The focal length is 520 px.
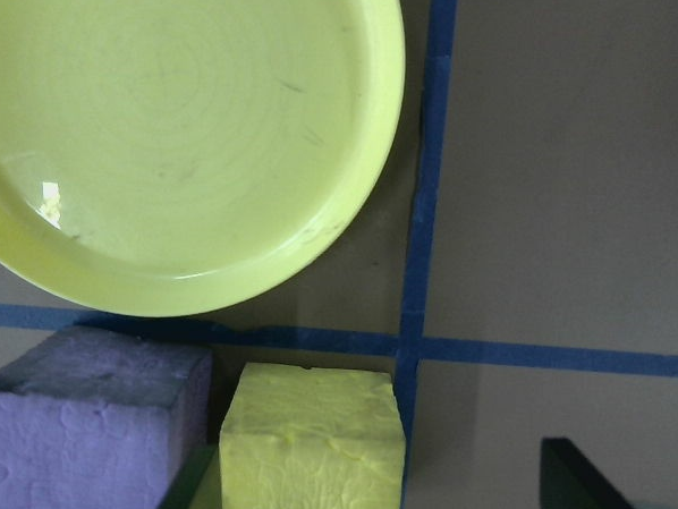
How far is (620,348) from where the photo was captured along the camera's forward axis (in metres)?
0.224

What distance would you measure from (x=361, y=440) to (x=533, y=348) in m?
0.097

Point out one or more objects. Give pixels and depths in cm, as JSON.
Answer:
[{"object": "purple block", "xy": [84, 440], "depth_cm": 16.7}, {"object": "yellow block", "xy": [313, 451], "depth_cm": 16.7}]

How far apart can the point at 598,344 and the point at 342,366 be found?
0.359 feet

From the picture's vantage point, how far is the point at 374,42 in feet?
0.645

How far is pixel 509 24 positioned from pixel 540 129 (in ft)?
0.140

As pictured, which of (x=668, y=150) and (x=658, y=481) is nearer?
(x=668, y=150)

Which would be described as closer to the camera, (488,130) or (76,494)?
(76,494)

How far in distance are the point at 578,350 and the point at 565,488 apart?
0.107 meters

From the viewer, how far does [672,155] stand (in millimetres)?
211

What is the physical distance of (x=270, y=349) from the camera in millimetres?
224

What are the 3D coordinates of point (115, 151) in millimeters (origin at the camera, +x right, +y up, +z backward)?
(-89, 41, -209)

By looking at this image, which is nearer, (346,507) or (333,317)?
(346,507)

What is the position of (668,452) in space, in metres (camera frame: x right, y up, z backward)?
(0.147, -0.088, -0.232)

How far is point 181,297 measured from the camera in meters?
0.204

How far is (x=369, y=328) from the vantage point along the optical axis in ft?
0.730

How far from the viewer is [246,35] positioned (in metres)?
0.202

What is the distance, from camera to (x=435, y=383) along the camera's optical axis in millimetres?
226
